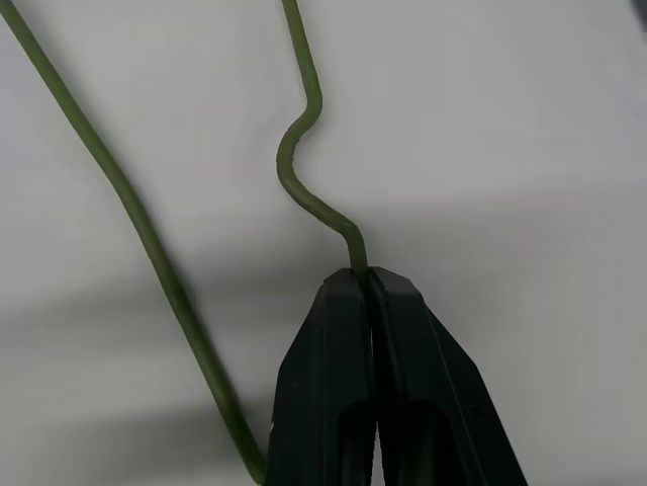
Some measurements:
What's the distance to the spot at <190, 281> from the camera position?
0.097 m
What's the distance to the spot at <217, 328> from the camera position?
0.096 m
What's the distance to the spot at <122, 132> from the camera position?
0.100 m
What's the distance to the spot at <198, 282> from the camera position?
0.097 m
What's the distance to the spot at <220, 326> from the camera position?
0.096 m
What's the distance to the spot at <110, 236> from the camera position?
0.097 m
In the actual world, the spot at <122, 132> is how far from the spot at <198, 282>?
0.043 m
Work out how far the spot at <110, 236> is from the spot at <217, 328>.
0.035 m
